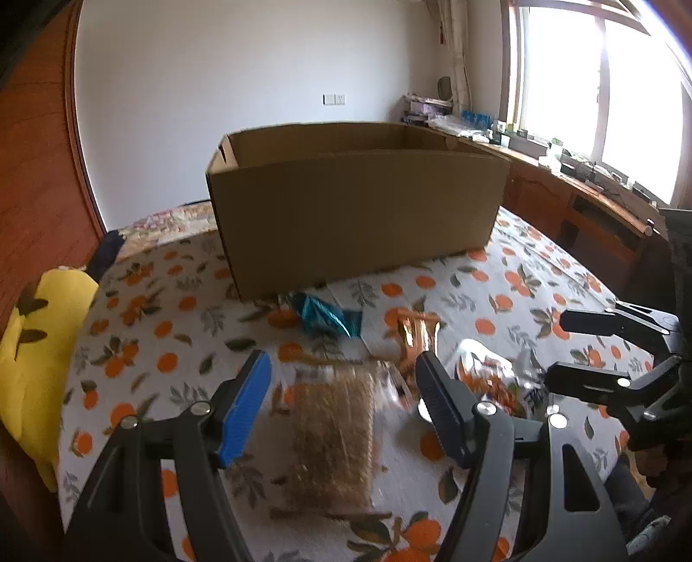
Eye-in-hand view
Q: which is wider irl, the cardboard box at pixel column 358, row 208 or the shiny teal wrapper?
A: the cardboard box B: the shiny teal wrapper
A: A
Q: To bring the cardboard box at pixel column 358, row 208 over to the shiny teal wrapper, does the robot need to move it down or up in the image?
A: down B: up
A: A
